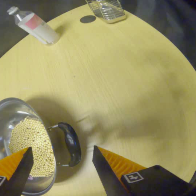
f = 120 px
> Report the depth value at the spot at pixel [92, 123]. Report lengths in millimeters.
roughly 221 mm
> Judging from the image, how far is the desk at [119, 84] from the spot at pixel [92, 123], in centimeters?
roughly 10 cm
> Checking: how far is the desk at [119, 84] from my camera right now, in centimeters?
roughly 23 cm
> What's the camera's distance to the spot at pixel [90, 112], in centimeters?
roughly 23 cm
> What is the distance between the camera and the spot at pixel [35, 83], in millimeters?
roughly 288 mm
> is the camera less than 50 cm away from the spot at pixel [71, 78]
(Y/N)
Y
